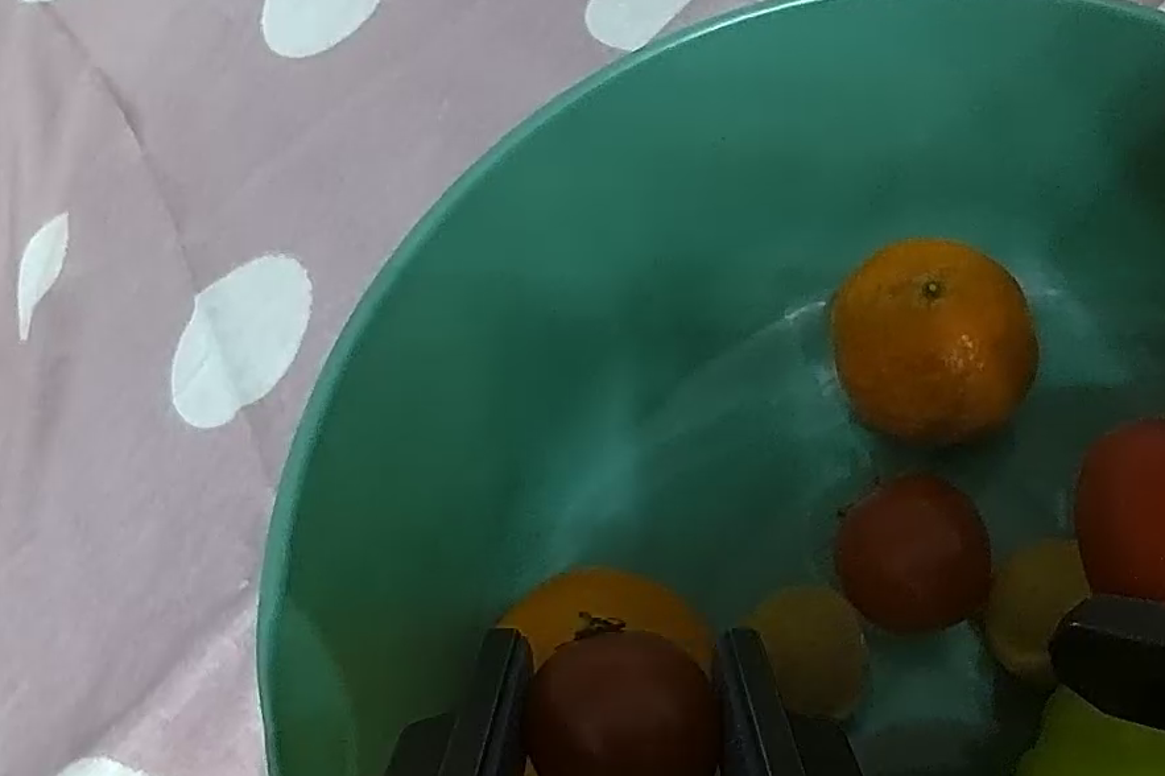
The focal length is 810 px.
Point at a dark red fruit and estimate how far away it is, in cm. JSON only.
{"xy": [624, 729], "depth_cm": 10.2}
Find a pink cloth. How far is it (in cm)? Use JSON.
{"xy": [170, 97], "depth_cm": 33.7}
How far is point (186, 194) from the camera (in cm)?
31.2
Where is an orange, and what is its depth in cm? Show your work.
Location: (607, 603)
Edges: (502, 617), (699, 618)
Span in pixels = √((699 - 502)² + (618 - 617)²) = 197 px
Physical span ≈ 3.5 cm
Depth = focal length · physical span / span in pixels = 810 · 3.5 / 197 = 14.4 cm
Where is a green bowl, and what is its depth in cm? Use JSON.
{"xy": [499, 386], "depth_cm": 15.9}
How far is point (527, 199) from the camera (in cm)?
14.9
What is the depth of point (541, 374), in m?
0.166
